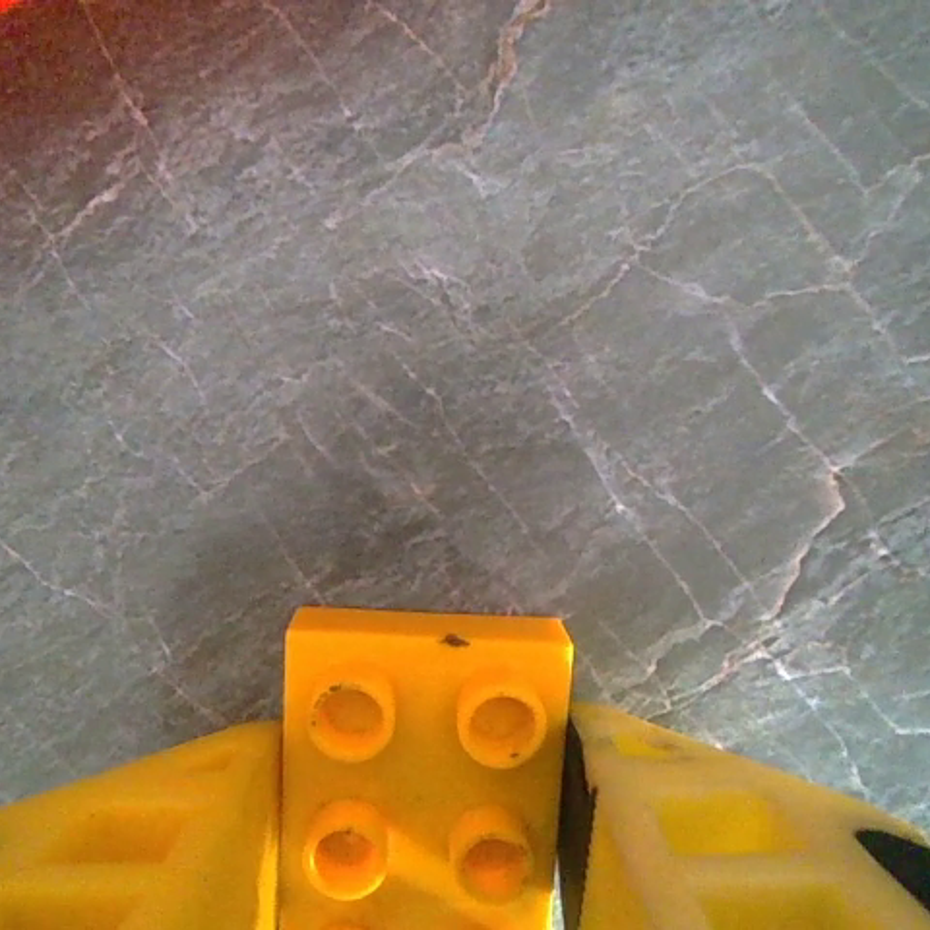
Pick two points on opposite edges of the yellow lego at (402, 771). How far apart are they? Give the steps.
Physical span ≈ 3.0 cm
Opposite edges: (284, 768), (559, 776)
Span in the image = sqrt((559 - 284)^2 + (776 - 768)^2) = 275 px
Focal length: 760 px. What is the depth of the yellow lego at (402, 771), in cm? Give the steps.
Distance from the camera = focal length * physical span / span in the image = 760 * 3.0 / 275 = 8.3 cm
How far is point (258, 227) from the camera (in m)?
0.087
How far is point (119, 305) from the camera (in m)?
0.088
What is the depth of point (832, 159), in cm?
8.6
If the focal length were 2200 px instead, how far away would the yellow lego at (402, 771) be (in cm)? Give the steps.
Distance from the camera = focal length * physical span / span in the image = 2200 * 3.0 / 275 = 24.0 cm
